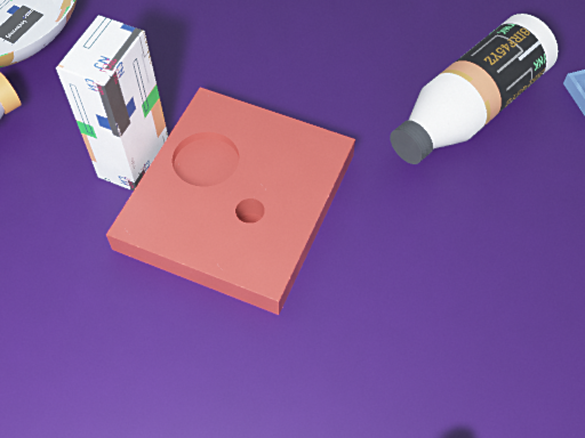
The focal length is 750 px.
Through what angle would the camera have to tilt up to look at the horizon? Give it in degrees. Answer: around 59 degrees
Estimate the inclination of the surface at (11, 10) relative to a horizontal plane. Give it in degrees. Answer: around 0 degrees
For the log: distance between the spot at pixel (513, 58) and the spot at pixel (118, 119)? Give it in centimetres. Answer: around 29.3 cm
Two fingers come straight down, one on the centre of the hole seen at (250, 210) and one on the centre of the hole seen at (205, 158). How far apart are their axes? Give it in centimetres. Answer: around 5.6 cm
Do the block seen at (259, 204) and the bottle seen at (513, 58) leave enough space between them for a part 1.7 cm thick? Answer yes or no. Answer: yes
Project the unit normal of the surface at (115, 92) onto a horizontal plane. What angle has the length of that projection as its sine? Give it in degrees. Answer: around 90 degrees
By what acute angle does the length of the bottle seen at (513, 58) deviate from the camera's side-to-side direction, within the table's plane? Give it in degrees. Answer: around 44 degrees
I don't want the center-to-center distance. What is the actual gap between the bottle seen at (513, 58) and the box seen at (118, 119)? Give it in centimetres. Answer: around 16.7 cm
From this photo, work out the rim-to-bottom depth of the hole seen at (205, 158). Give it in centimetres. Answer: around 0.8 cm
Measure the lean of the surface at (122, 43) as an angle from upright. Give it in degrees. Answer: around 89 degrees
